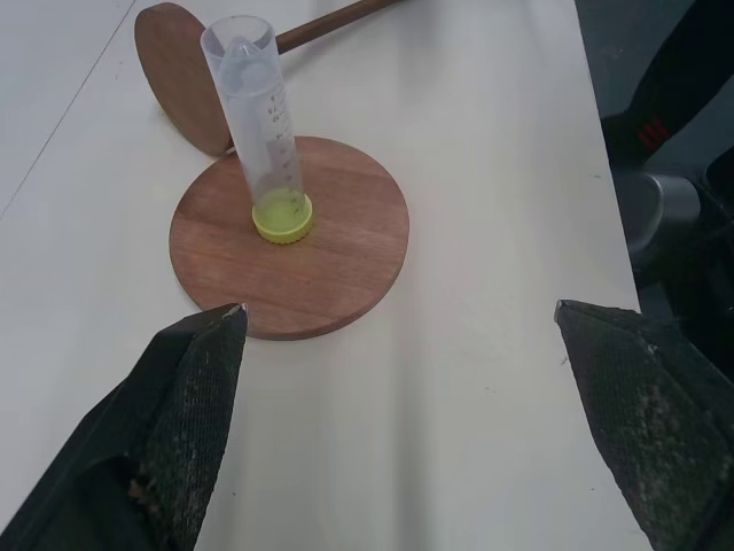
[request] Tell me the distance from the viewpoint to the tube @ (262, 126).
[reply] 198 millimetres
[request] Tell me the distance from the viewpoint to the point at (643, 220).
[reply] 463 millimetres
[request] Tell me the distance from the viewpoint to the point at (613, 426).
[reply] 79 millimetres
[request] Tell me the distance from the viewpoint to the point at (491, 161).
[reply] 303 millimetres
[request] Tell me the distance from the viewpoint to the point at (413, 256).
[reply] 268 millimetres
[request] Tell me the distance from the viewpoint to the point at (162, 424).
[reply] 62 millimetres
